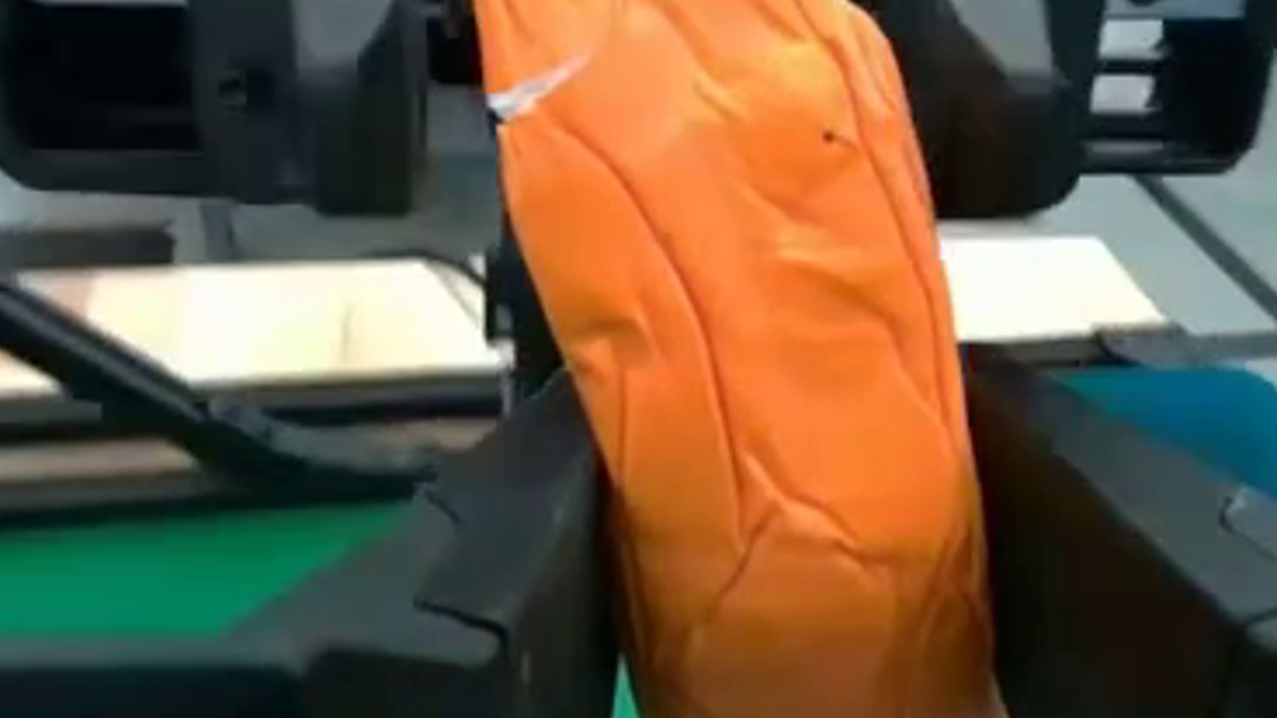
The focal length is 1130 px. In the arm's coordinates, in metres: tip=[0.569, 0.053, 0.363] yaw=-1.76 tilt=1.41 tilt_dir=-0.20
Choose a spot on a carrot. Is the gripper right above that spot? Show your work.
Carrot: at (733, 293)
Where the gripper would land: (767, 409)
Error right in the picture ~ -0.006 m
Error up in the picture ~ -0.014 m (measured in the arm's xy plane; from this camera angle, the point appears above the landing spot)
Picture right, in the arm's axes = (cos(yaw), sin(yaw)) = (cos(-1.76), sin(-1.76)) = (-0.188, -0.982)
Picture up, in the arm's axes = (-sin(yaw), cos(yaw)) = (0.982, -0.188)
Move = error right * picture right + error up * picture up = -0.006 * (-0.188, -0.982) + (-0.014) * (0.982, -0.188) = (-0.013, 0.009) m
New position = tip + move = (0.569, 0.053) + (-0.013, 0.009) = (0.556, 0.062) m
Length of the move = sqrt((-0.013)**2 + 0.009**2) = 0.016 m
Lined up (within 0.02 m)? 0.016 < 0.02, so yes
